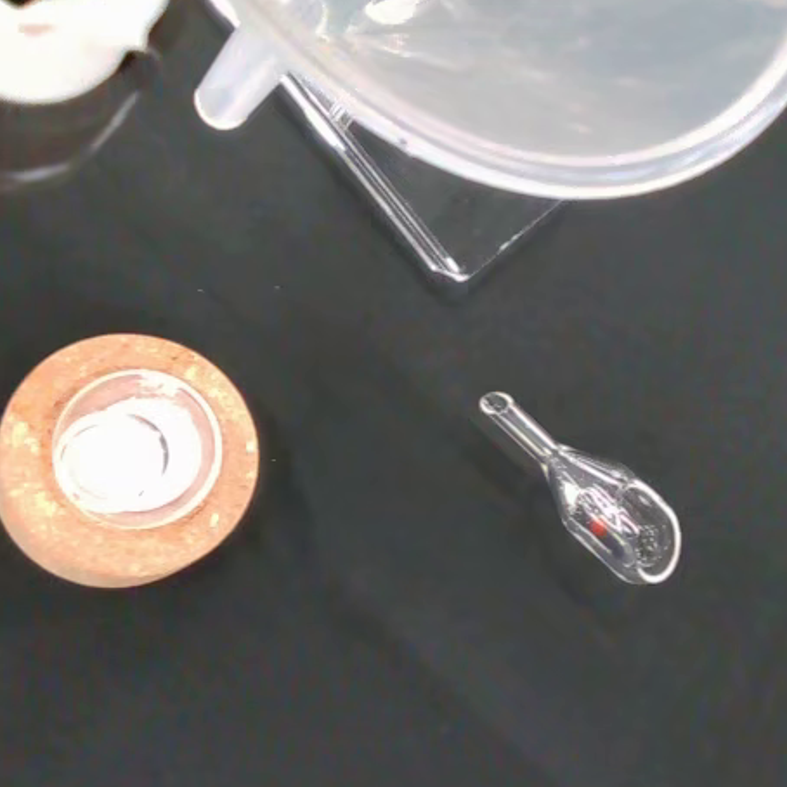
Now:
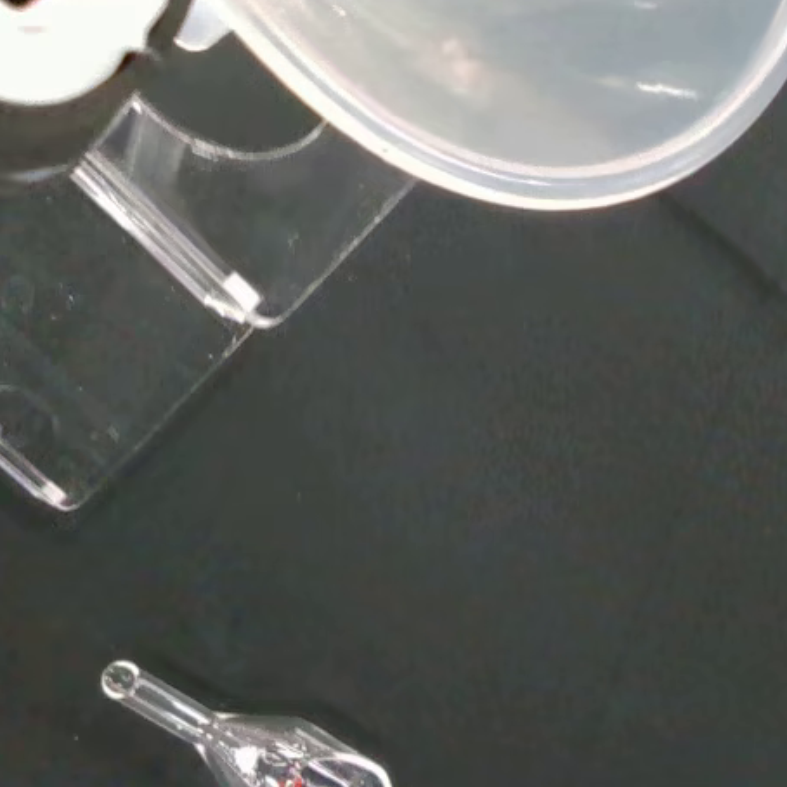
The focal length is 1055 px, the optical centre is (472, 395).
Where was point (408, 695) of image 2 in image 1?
[685, 480]
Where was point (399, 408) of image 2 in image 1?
[682, 264]
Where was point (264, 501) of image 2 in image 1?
[586, 310]
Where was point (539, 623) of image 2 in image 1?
[784, 452]
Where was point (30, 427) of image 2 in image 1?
[434, 218]
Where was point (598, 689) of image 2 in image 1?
out of view
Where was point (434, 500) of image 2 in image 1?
[706, 339]
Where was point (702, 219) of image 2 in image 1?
out of view
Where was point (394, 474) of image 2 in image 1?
[678, 312]
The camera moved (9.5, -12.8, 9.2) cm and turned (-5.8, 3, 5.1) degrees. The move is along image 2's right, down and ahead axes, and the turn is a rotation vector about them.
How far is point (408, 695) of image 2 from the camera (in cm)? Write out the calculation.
Match in image 1: (685, 480)
Lens distortion: small
Without the rotation = (685, 480) rotated by (5.8, -3, -5.1) degrees = (630, 356)
Parallax in y = 356 - 695 = -339 px
Pixels from centre = 356 - 395 = -39 px
Depth = (focal length * move down - pixels from centre * move ahead) / parallax = (1055 * (-12.8) - (-39) * 9.2) / (-339) = (-13504 - (-358.8)) / (-339) = -13145.2 / (-339) = 38.8 cm
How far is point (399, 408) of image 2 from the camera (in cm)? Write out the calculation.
Match in image 1: (682, 264)
Lens distortion: small
Without the rotation = (682, 264) rotated by (5.8, -3, -5.1) degrees = (611, 140)
Parallax in y = 140 - 408 = -268 px
Pixels from centre = 140 - 395 = -255 px
Depth = (focal length * move down - pixels from centre * move ahead) / parallax = (1055 * (-12.8) - (-255) * 9.2) / (-268) = (-13504 - (-2346)) / (-268) = -11158 / (-268) = 41.6 cm
